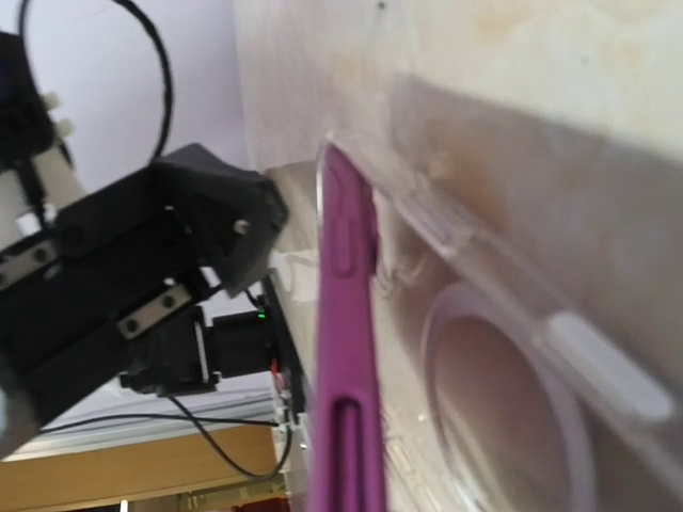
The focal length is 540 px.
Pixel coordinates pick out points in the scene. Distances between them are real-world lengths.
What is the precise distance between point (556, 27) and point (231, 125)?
62.2 centimetres

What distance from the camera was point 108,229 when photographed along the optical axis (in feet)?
0.691

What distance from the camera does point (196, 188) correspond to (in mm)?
202

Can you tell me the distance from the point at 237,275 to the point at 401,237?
0.093 meters

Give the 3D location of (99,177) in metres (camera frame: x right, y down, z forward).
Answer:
(-0.300, -0.100, 0.654)

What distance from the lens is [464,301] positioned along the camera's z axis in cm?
11.3

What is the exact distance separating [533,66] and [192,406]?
32.33 inches

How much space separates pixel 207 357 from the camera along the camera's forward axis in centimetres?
50.0

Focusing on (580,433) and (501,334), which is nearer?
(580,433)

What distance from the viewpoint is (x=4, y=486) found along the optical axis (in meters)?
1.493

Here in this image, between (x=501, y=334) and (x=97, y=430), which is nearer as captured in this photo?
(x=501, y=334)

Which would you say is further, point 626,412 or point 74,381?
point 74,381

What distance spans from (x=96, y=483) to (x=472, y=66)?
1778 mm

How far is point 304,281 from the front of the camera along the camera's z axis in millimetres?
342

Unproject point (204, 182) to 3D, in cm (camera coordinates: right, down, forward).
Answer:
(-4.8, -2.7, 19.5)

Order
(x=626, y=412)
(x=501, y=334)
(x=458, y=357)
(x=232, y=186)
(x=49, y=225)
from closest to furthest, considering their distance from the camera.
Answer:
(x=626, y=412) < (x=501, y=334) < (x=458, y=357) < (x=232, y=186) < (x=49, y=225)

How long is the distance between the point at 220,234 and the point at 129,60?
481 millimetres

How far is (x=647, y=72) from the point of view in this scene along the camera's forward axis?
57 mm

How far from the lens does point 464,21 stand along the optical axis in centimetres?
9.6

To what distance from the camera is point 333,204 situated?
10.2 cm

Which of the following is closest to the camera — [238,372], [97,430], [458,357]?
[458,357]

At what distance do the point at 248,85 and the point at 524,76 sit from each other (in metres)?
0.477

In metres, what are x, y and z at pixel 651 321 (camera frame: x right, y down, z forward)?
(0.040, 0.008, 0.063)
